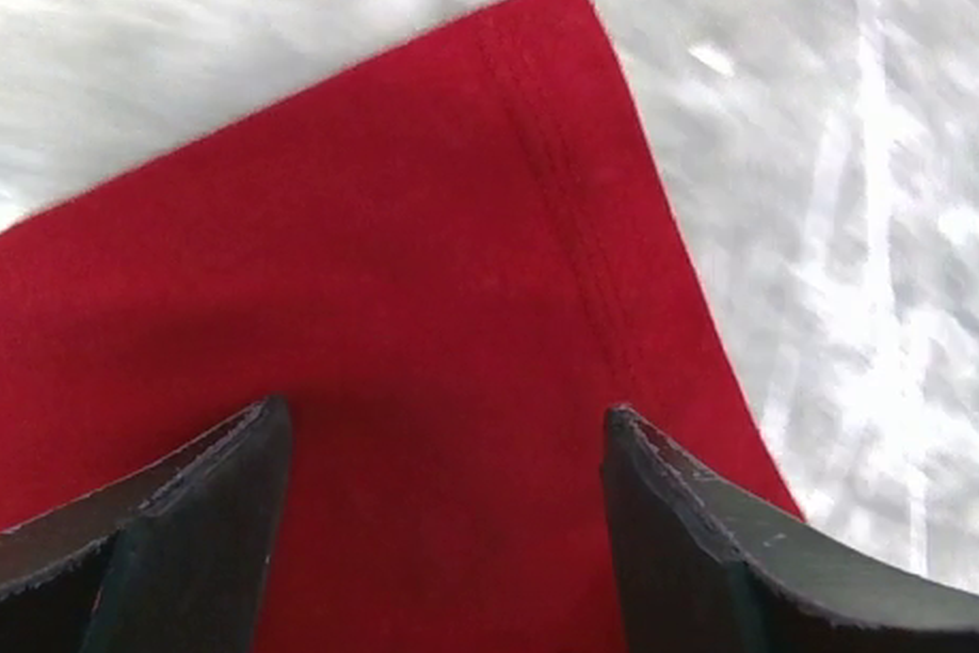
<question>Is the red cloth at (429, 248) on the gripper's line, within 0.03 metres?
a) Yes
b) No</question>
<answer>a)</answer>
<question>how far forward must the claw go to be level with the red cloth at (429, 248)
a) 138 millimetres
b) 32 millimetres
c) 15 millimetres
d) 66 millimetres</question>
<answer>b)</answer>
